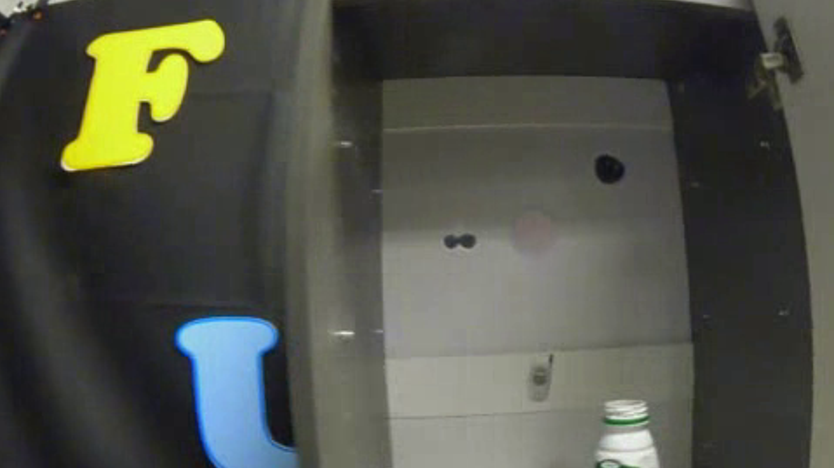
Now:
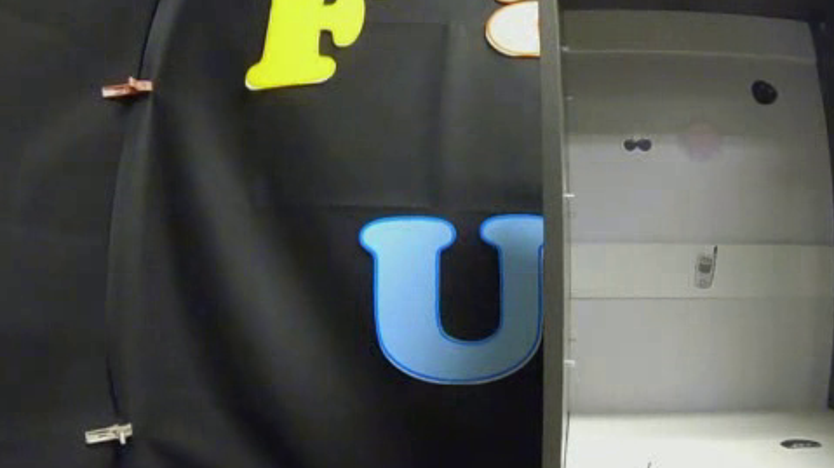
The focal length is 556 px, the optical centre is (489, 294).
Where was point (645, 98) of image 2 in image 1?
[472, 182]
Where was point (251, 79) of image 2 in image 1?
[67, 159]
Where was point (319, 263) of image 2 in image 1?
[137, 365]
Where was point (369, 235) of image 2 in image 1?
[187, 337]
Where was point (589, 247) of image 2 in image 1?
[407, 361]
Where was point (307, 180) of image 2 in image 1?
[124, 273]
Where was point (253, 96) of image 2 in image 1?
[70, 178]
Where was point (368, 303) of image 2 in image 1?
[190, 408]
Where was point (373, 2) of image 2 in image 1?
[197, 69]
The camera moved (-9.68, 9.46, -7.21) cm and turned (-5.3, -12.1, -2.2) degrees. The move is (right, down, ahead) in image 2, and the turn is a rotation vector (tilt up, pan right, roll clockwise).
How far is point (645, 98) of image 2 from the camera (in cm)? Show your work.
Match in image 1: (472, 182)
Lens distortion: too large to triangulate
Depth by eye ≈ 70.3 cm
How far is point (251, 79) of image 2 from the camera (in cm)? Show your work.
Match in image 1: (67, 159)
Lens distortion: too large to triangulate
Depth by eye ≈ 94.2 cm
